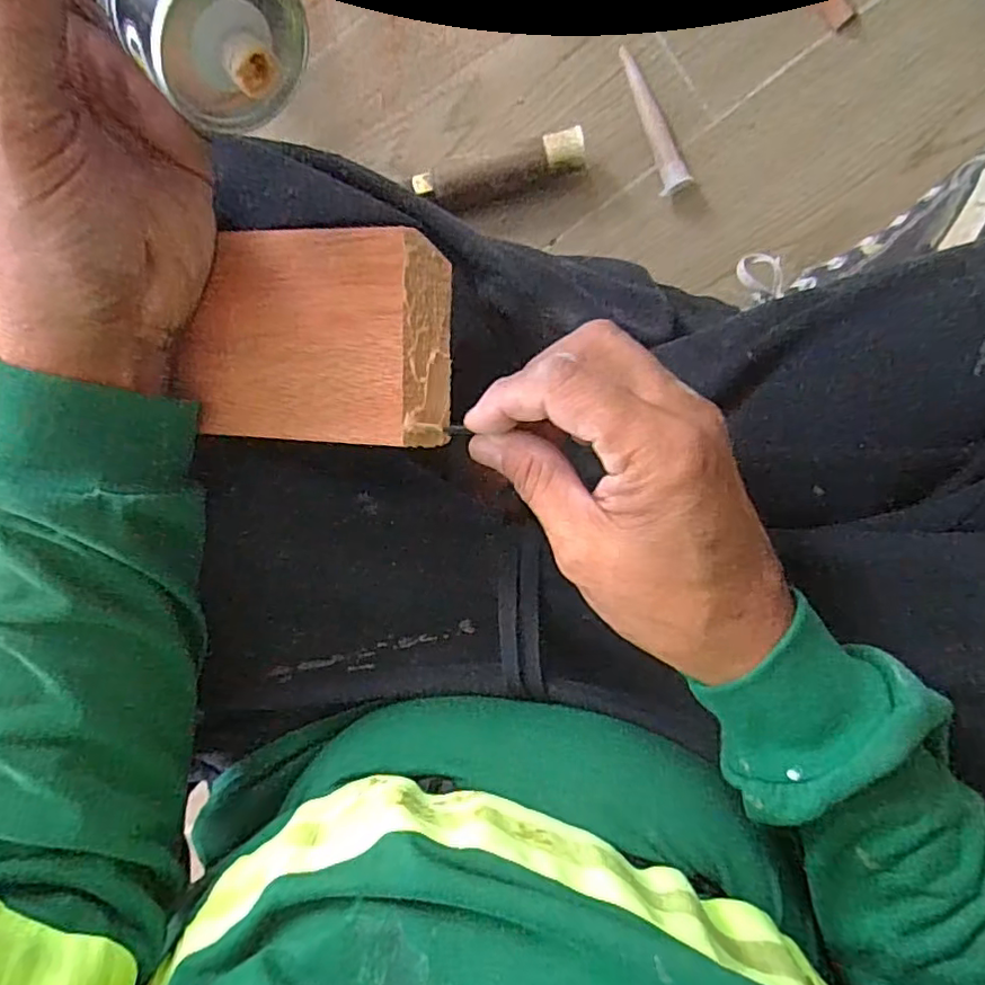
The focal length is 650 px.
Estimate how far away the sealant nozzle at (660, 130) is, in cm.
43.9
